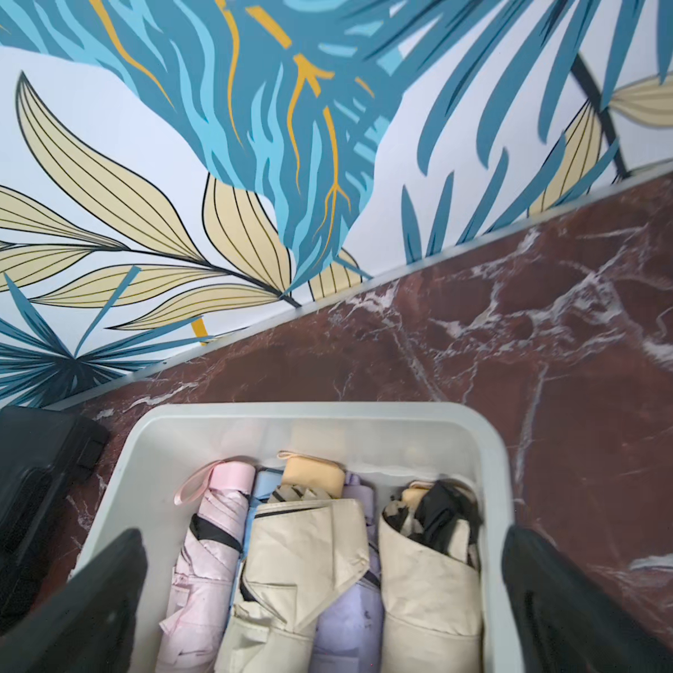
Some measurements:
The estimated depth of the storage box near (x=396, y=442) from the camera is eleven inches.
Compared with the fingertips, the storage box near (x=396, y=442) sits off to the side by two inches to the right.
